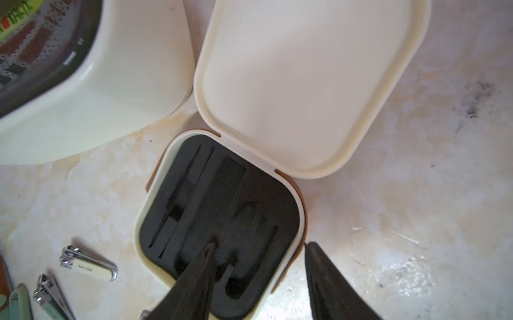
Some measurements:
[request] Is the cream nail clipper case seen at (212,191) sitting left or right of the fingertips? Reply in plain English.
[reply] Aligning the TCP with the cream nail clipper case requires a shift to the left.
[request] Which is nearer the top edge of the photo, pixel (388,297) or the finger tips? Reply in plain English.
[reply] The finger tips are closer to the top edge than pixel (388,297).
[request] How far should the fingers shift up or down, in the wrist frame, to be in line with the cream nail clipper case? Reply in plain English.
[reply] To bring the jaws onto the cream nail clipper case vertically in the wrist view, the gripper should travel 0.005 m up.
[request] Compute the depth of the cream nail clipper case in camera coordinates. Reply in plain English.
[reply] The depth at the cream nail clipper case is 0.137 m.
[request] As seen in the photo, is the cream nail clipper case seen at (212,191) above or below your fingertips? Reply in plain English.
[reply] In the photo, the cream nail clipper case seen at (212,191) is above the fingertips.
